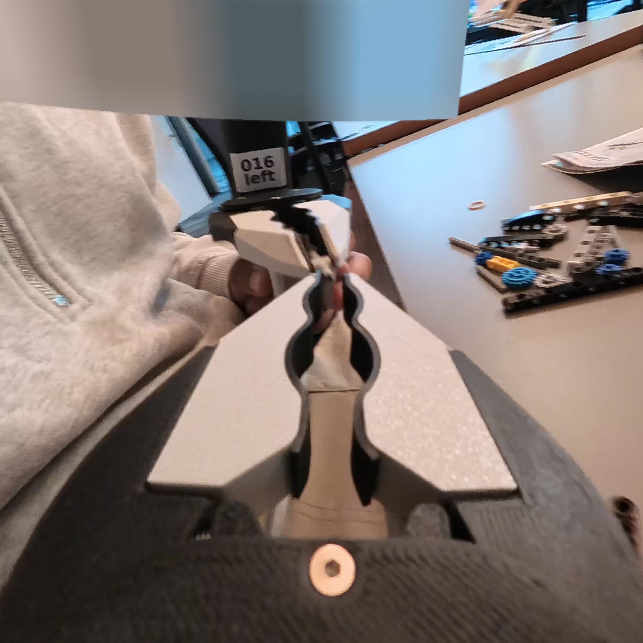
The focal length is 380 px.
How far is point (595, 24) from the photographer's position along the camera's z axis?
887 mm

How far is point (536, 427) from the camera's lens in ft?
0.242

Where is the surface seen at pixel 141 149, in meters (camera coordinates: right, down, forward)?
(-0.126, -0.123, 0.267)

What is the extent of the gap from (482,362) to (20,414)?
0.215 metres

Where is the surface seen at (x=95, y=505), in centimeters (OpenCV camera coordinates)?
(-3.6, 2.9, 6.3)

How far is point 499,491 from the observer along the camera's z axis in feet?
0.209

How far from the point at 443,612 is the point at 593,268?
25.4cm

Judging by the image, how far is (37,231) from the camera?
0.616 ft

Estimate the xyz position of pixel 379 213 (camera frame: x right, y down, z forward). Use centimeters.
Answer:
(7.5, -13.9, 47.2)

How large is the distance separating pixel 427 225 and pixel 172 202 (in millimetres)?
251

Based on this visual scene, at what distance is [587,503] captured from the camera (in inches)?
2.41

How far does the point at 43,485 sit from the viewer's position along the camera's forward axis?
153mm

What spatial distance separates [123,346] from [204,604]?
17.9cm

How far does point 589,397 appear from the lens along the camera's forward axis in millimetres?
175

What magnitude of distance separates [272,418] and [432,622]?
0.042 m

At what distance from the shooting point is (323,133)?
108.8 centimetres

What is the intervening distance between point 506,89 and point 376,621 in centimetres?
93.5

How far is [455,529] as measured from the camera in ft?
0.201
